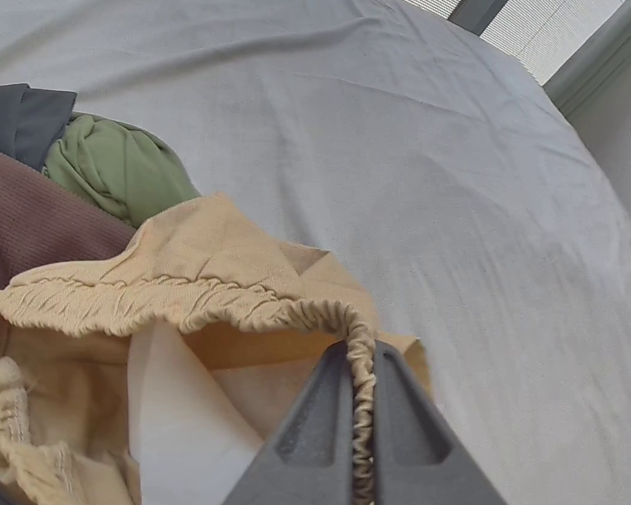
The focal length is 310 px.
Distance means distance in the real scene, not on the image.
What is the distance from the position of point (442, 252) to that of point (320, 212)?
150mm

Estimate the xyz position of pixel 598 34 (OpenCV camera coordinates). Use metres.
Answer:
(1.445, -1.044, 0.940)

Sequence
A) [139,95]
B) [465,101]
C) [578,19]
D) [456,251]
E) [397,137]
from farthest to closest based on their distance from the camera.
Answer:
1. [578,19]
2. [465,101]
3. [397,137]
4. [456,251]
5. [139,95]

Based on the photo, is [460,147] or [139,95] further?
[460,147]

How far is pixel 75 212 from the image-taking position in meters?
0.166

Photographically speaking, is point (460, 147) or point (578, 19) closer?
point (460, 147)

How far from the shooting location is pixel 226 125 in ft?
0.953

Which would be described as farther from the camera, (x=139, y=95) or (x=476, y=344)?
(x=476, y=344)

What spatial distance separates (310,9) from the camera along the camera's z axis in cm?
47.5

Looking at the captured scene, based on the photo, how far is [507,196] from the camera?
17.70 inches

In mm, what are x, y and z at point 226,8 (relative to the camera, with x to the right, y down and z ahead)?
(-146, -354, 372)

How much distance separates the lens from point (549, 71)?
1.233 m

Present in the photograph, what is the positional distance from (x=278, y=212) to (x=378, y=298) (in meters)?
0.119

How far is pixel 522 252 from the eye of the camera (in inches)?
15.80

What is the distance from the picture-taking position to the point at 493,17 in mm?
924

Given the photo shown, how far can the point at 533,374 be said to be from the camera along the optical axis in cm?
31.5

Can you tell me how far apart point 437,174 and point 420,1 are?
108.2 cm

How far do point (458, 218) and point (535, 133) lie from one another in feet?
1.884

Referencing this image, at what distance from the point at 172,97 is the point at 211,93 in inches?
1.65

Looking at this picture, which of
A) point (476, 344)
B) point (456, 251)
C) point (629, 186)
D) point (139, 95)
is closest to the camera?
point (139, 95)

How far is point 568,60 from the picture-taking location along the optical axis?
3.695 ft

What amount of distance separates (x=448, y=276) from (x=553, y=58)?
1.715 metres

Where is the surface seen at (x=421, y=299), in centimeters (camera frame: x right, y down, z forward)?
(10.3, 4.9, 30.2)
